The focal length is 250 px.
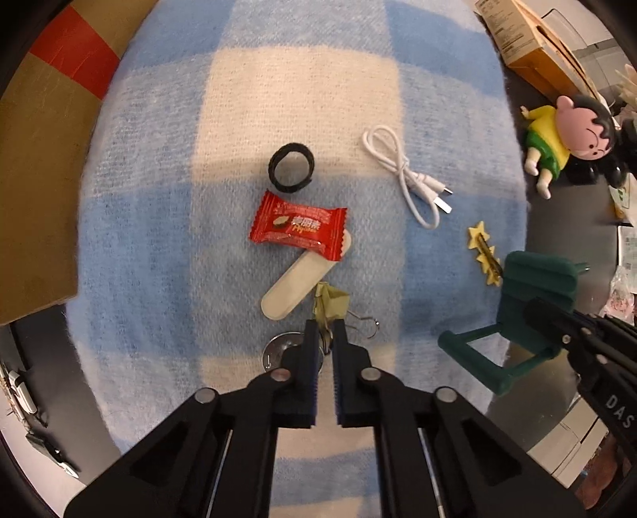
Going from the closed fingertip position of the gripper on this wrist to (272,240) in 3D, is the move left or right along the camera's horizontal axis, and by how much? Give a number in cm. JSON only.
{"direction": "left", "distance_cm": 2.6}

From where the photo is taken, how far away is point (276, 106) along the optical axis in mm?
122

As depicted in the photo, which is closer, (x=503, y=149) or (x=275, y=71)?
(x=275, y=71)

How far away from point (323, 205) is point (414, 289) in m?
0.078

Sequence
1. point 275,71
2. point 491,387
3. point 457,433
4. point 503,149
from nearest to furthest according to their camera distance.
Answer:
point 457,433 → point 491,387 → point 275,71 → point 503,149

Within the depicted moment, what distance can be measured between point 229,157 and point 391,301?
0.425 feet

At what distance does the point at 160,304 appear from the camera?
122 millimetres

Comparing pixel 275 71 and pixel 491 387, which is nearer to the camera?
pixel 491 387

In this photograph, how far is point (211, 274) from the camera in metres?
0.127

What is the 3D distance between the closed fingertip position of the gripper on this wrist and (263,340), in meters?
0.038

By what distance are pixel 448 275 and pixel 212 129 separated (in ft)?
0.584

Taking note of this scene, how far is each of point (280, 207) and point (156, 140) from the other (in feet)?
0.307

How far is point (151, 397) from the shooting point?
0.127 metres

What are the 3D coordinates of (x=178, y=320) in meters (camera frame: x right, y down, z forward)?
(-0.088, 0.035, 0.126)

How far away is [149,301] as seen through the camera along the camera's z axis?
121 mm

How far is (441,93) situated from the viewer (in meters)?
0.137

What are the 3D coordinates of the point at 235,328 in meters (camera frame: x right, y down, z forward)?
(-0.052, 0.038, 0.133)

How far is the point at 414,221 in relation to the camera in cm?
14.5

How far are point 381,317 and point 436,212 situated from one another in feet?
0.242

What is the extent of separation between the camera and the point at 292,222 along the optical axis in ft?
0.395

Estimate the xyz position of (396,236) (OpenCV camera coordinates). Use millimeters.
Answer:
(44, -16, 143)

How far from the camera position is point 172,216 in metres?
0.119

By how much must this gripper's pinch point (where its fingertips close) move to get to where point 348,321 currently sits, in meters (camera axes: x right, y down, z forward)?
(0.015, 0.000, 0.014)

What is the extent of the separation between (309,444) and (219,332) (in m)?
0.115

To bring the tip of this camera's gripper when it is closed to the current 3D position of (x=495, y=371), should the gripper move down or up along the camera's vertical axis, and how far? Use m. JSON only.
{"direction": "down", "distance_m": 0.020}

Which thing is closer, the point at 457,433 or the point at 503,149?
the point at 457,433

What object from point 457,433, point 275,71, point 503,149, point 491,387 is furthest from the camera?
point 503,149
